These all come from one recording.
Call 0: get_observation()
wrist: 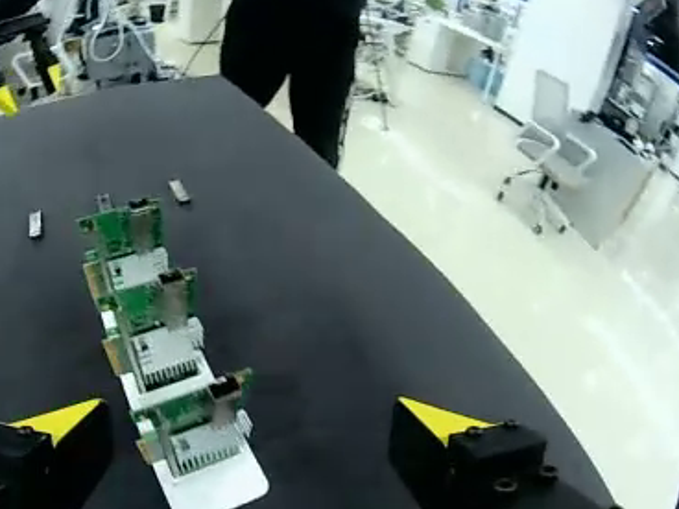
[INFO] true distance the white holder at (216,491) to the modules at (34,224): 39.8cm
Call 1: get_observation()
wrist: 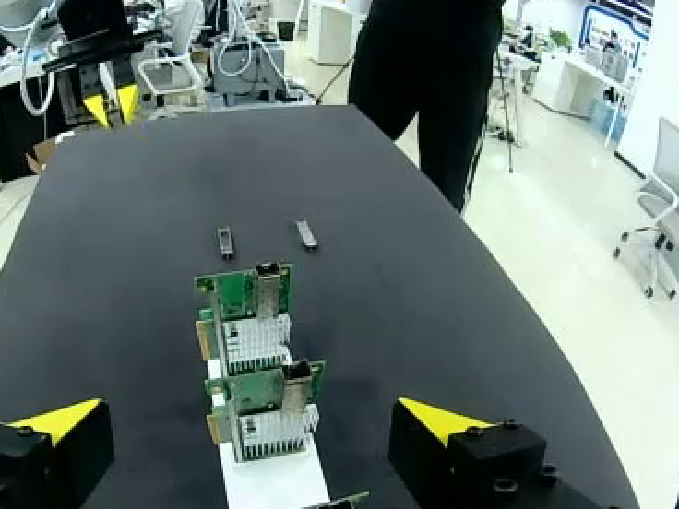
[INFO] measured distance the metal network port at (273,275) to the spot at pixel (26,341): 32.0cm
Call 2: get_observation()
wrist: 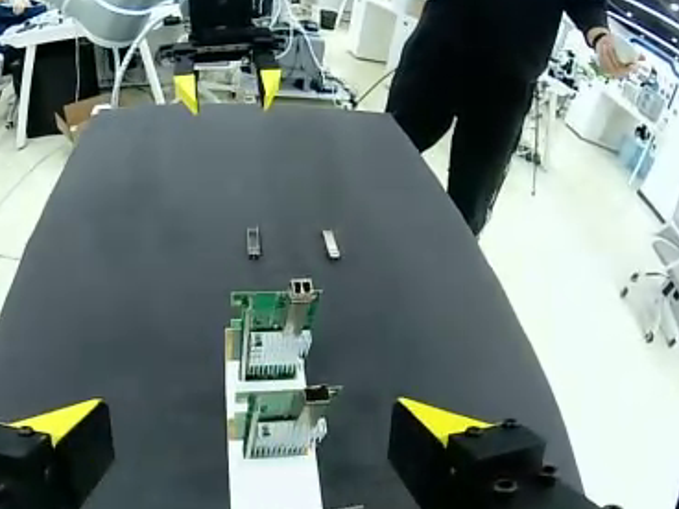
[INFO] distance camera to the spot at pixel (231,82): 249.0cm
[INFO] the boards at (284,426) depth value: 25.6cm
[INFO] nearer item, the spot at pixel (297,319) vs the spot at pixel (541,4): the spot at pixel (297,319)
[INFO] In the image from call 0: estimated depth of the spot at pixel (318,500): 27.0cm
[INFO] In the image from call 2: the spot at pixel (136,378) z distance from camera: 33.7cm
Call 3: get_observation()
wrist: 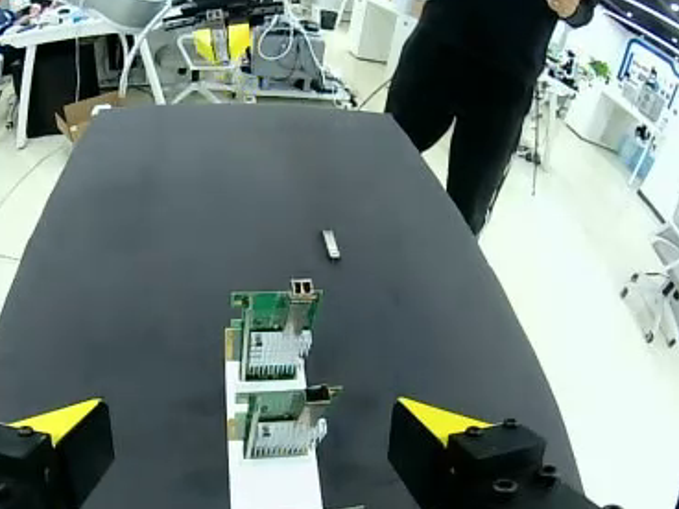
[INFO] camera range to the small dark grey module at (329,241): 52.6cm
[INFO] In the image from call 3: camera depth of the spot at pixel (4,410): 26.3cm
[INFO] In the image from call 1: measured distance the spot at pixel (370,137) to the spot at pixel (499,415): 56.2cm
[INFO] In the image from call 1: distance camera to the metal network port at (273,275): 24.6cm
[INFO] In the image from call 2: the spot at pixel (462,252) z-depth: 57.2cm
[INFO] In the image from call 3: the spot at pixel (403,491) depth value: 31.4cm
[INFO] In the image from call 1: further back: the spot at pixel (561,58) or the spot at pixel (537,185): the spot at pixel (561,58)
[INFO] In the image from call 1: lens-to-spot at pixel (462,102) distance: 103.8cm
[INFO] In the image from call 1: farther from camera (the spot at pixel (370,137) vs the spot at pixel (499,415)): the spot at pixel (370,137)
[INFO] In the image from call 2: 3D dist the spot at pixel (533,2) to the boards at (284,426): 108.6cm
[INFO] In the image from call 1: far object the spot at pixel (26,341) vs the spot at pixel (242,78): the spot at pixel (242,78)
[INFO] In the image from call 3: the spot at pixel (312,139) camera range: 72.3cm
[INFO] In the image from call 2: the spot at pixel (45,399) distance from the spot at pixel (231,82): 263.0cm
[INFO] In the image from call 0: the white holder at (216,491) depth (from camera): 25.3cm
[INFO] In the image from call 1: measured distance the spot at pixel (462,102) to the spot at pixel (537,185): 169.9cm
